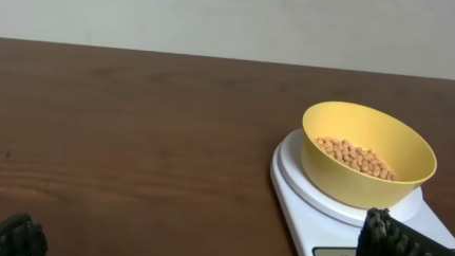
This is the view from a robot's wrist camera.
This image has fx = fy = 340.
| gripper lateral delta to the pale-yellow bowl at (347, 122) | right: 15.2 cm |
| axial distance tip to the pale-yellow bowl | 25.4 cm |
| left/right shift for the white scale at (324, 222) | right: 10.4 cm |
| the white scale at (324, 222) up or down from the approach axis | down |
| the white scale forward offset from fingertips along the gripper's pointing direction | 15.4 cm |
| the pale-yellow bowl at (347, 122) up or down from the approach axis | down |
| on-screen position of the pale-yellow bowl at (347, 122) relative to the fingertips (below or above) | above |
